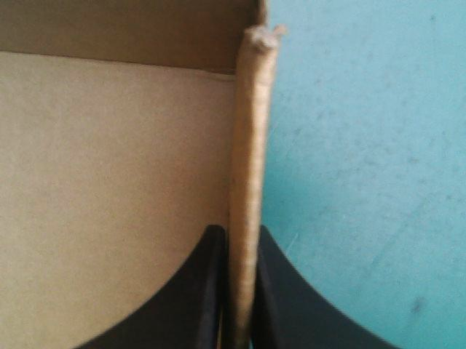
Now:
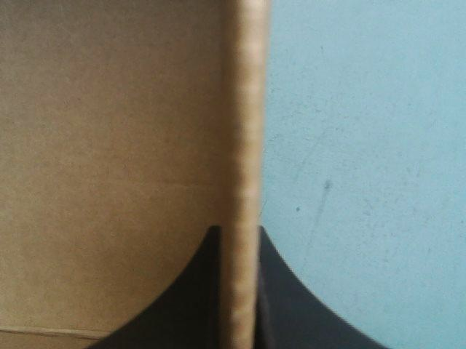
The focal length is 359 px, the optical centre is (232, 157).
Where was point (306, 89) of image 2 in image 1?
[394, 106]
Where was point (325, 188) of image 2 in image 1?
[414, 314]
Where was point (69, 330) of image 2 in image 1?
out of view
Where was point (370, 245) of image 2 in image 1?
out of view
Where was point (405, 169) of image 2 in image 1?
out of view
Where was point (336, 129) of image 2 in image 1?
[450, 195]
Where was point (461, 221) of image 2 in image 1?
out of view
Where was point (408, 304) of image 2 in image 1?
out of view
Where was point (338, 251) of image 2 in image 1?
out of view
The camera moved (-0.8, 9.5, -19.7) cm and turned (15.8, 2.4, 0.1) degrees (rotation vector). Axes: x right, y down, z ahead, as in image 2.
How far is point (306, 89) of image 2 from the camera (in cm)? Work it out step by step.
Match in image 1: (394, 106)
Lens distortion: small
Corrected for the turn = (394, 106) rotated by (-15.8, -2.4, -0.1) degrees = (376, 205)
Shift in y = 205 − 89 = 116 px
Pixels from centre = 205 − 157 = 48 px
Depth = (focal length × move down − pixels from centre × move ahead) ÷ shift = (359 × 9.5 − 48 × (-19.7)) ÷ 116 = (3410.5 − (-945.6)) ÷ 116 = 4356.1 ÷ 116 = 37.6 cm
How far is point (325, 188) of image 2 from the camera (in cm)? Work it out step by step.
Match in image 1: (414, 314)
Lens distortion: small
Corrected for the turn = (414, 314) rotated by (-15.8, -2.4, -0.1) degrees = (427, 446)
Shift in y = 446 − 188 = 258 px
Pixels from centre = 446 − 157 = 289 px
Depth = (focal length × move down − pixels from centre × move ahead) ÷ shift = (359 × 9.5 − 289 × (-19.7)) ÷ 258 = (3410.5 − (-5693.3)) ÷ 258 = 9103.8 ÷ 258 = 35.3 cm
